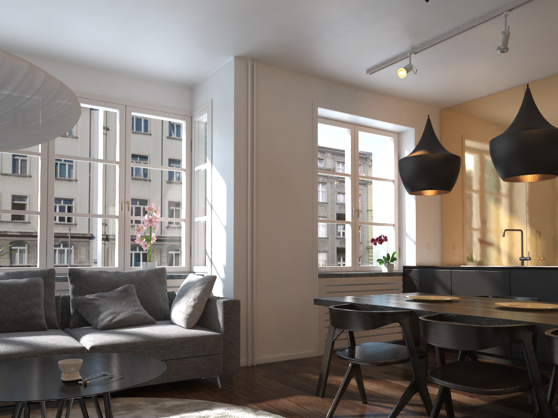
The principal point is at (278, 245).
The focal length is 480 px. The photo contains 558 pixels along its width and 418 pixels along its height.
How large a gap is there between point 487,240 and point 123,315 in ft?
12.9

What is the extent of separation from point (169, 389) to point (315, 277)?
186cm

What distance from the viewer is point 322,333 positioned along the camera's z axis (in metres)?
4.81

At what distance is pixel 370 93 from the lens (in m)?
5.27

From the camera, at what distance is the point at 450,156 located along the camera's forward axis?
10.2ft

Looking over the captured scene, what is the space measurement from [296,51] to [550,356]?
11.0 ft

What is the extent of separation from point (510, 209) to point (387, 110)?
1707mm

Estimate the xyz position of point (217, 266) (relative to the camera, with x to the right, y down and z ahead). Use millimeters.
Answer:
(-586, 201, 4563)

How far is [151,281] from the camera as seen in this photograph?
4.17 m

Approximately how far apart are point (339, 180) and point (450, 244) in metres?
55.1

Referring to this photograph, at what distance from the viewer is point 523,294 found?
4265 millimetres

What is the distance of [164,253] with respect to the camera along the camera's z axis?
53.1m

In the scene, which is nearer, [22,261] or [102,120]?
[102,120]

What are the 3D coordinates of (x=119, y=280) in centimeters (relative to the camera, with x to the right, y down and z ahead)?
(-134, 29, 403)

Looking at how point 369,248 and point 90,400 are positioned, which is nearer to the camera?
point 90,400

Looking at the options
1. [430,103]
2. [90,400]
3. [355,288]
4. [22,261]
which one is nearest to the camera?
[90,400]

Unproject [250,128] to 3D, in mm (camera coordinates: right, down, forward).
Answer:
(-255, -1061, 4382)

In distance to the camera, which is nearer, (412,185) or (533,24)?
(412,185)

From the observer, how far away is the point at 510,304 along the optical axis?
2.84 meters

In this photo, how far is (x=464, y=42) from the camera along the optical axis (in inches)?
160

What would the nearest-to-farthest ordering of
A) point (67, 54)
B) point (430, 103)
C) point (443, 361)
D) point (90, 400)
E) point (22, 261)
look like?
point (443, 361) → point (90, 400) → point (67, 54) → point (430, 103) → point (22, 261)

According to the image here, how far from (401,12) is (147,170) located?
52516mm

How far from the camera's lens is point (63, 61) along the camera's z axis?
14.6 feet
